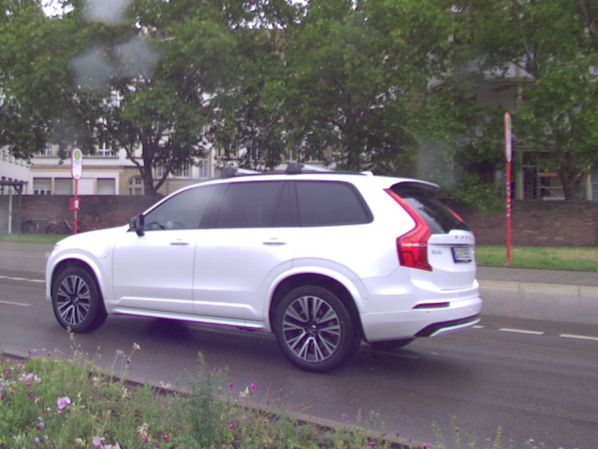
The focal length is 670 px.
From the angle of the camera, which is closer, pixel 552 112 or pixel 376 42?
pixel 376 42

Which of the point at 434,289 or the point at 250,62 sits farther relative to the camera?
the point at 250,62

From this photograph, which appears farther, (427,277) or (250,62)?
(250,62)

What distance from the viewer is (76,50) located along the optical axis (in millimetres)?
30551

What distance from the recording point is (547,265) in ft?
17.4

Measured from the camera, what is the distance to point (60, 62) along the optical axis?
29.4m

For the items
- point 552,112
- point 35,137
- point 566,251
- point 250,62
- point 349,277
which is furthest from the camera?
point 35,137

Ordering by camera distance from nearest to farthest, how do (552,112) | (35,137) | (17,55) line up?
(17,55) < (552,112) < (35,137)

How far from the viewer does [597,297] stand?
18.3ft

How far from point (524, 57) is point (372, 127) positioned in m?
10.3

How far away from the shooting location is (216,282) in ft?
21.0

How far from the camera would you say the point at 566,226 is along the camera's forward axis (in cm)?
531

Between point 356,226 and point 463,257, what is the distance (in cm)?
92

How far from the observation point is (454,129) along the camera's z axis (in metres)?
35.3

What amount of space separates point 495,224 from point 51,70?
27.8 m

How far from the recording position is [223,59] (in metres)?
31.0

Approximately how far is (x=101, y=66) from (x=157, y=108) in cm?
501

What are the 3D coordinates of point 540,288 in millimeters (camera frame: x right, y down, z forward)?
(1656, 427, 5217)

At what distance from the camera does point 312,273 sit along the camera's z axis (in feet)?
19.5

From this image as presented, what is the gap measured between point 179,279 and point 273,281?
42.0 inches

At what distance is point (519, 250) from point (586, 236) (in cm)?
42

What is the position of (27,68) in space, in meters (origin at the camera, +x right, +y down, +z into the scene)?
(-13.35, -7.52, 31.02)

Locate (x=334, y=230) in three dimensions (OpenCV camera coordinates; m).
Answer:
(0.28, 0.04, 5.97)
